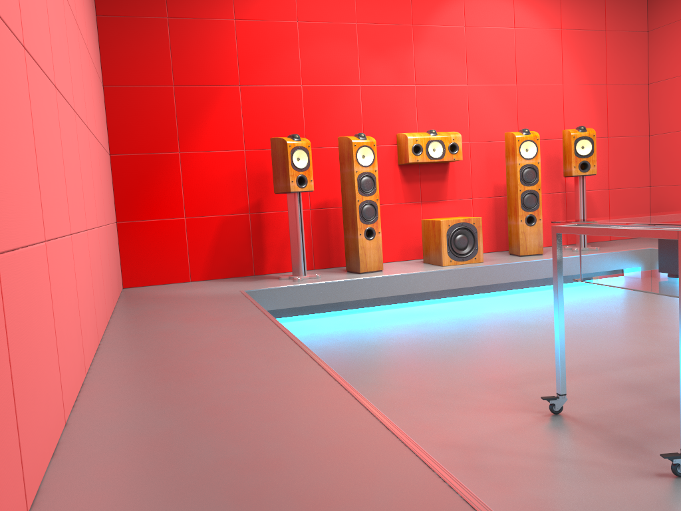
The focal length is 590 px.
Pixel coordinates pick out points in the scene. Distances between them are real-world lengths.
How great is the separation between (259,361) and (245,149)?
112 inches

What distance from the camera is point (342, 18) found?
482 centimetres

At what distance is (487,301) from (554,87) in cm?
236

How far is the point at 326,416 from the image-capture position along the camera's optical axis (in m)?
1.55

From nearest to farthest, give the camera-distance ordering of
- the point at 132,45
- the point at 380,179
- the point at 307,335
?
the point at 307,335 < the point at 132,45 < the point at 380,179

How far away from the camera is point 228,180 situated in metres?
4.63

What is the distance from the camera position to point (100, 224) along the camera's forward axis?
3152 millimetres

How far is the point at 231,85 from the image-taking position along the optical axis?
181 inches

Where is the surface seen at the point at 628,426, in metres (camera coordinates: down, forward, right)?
(0.57, 1.97, 0.96)

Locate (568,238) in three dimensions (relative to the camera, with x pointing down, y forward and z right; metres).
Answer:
(-0.16, 5.63, 2.18)

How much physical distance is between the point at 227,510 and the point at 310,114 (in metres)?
4.03

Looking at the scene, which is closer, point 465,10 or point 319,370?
point 319,370

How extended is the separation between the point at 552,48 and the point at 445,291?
8.49 ft

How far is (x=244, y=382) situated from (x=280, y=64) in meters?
3.41

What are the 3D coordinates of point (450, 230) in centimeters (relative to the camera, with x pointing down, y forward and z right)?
(-19, 456, 85)

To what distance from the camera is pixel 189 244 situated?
4578mm

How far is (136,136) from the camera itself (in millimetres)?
4405

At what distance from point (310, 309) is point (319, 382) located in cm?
246

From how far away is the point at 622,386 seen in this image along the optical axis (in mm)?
2362

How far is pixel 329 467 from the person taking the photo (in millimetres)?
1249

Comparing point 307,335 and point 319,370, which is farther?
point 307,335

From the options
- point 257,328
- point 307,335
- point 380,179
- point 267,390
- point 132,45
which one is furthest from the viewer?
point 380,179

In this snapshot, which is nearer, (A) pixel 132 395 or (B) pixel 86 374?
(A) pixel 132 395
